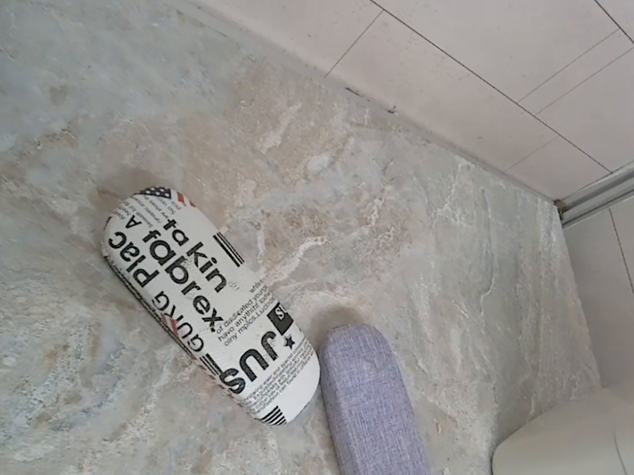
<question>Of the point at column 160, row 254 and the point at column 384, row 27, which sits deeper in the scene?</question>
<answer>the point at column 384, row 27</answer>
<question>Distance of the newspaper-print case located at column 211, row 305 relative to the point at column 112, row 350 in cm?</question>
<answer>5.8 centimetres</answer>
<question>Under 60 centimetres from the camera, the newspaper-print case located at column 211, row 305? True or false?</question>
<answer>true</answer>
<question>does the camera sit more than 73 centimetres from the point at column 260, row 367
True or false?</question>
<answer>false</answer>
